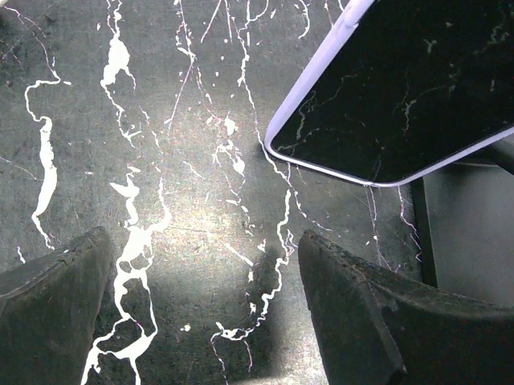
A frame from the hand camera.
Straight-line range from the fingertips to the phone at [426, 80]: 4.0 inches.
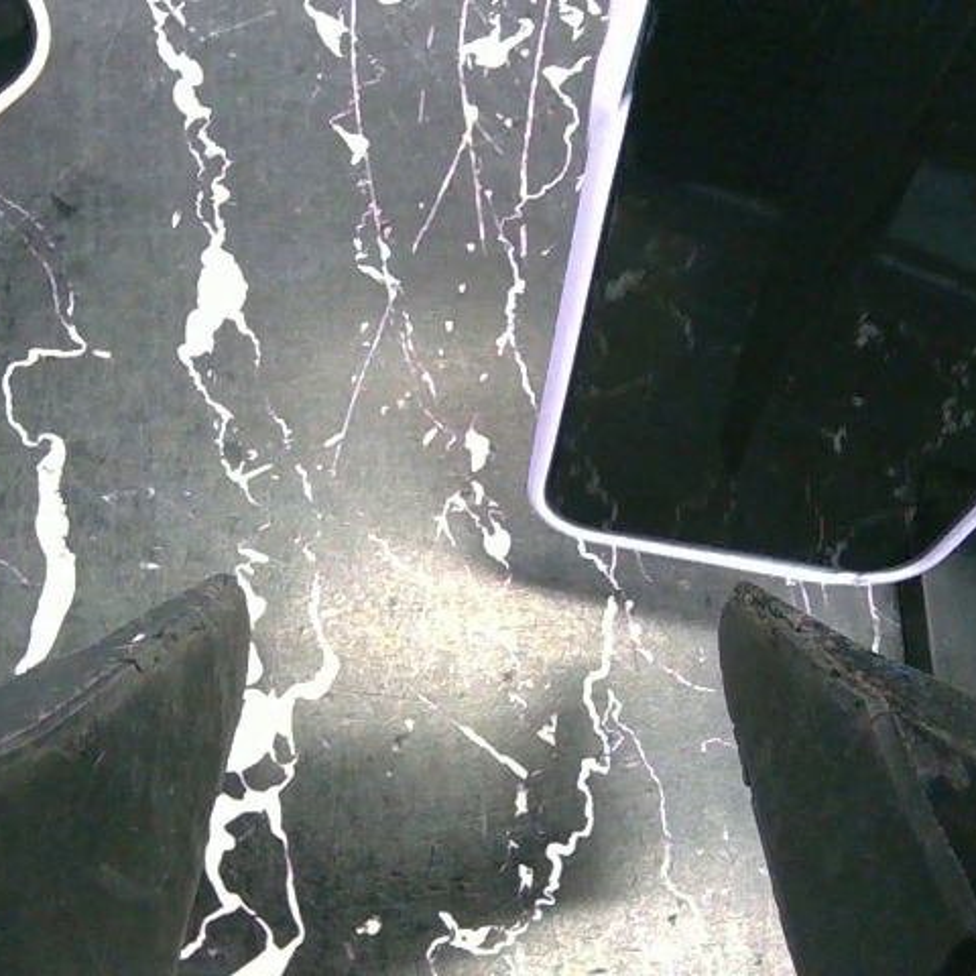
Straight-line range from the fingertips to the phone at [922, 198]: 3.5 inches.
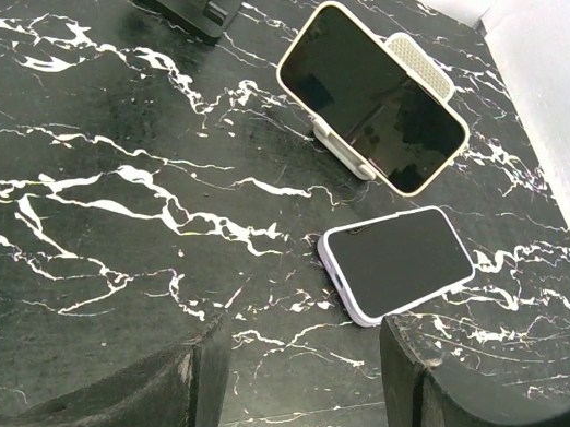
Straight-line range from the fingertips to the white phone stand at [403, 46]: 11.2 inches.
